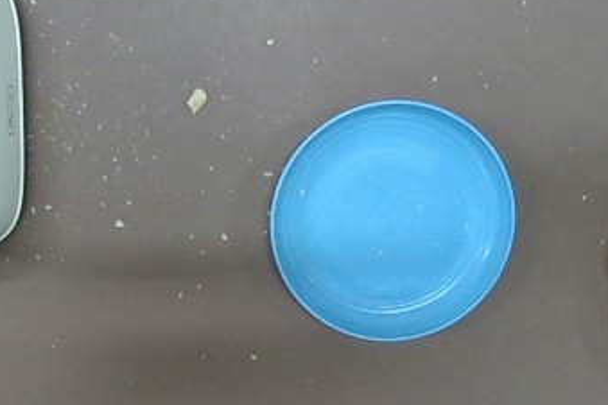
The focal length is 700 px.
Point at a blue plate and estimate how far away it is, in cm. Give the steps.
Pixel: (393, 203)
Endpoints: (271, 220), (513, 220)
Apparent span = 513 - 271 = 242 px
Physical span ≈ 19.7 cm
Distance = focal length · physical span / apparent span = 700 · 19.7 / 242 = 57.0 cm
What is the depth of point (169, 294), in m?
0.597
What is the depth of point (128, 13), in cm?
55.8
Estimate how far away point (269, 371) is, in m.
0.607
